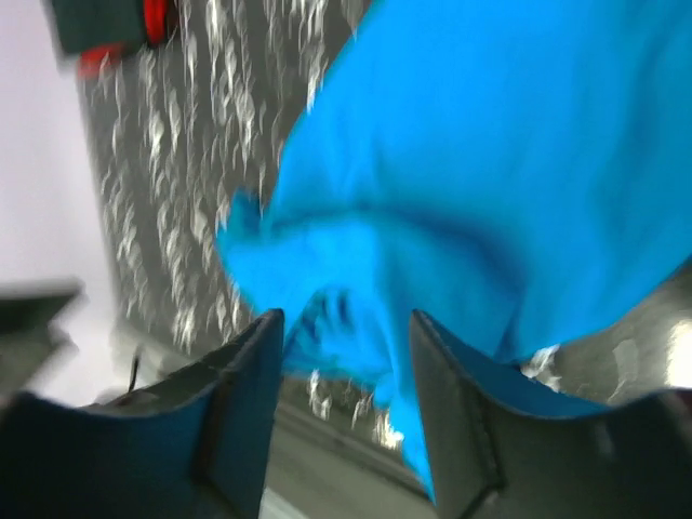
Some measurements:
**Checking: how far is the cloth at (487, 162) from my camera right now? In centimetres, please.**
26

**Right or left: which way to slide the gripper toward the cloth at (487, 162)?**
right

